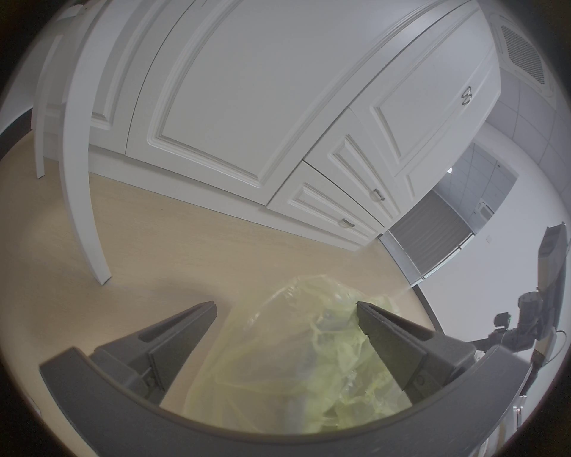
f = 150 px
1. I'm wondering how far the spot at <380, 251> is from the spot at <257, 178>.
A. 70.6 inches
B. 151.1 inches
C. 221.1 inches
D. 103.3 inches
A
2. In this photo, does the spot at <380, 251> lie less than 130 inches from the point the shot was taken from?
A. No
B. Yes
B
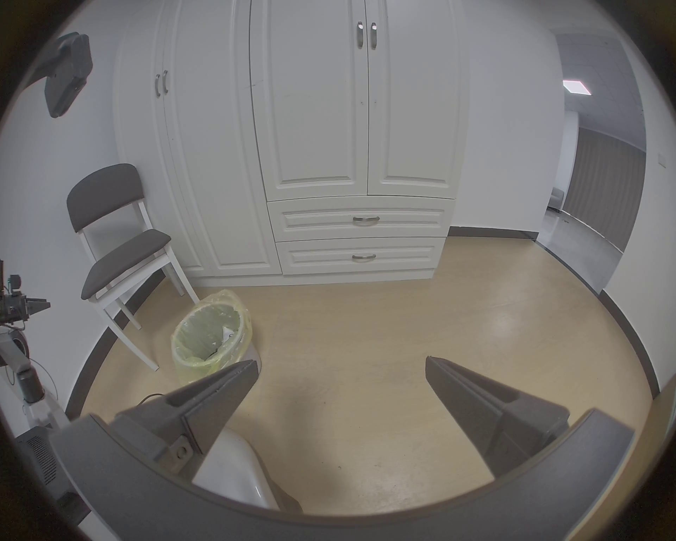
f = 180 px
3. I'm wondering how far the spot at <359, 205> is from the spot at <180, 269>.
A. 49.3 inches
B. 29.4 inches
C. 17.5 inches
B
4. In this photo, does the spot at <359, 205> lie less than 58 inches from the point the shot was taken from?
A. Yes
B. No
A
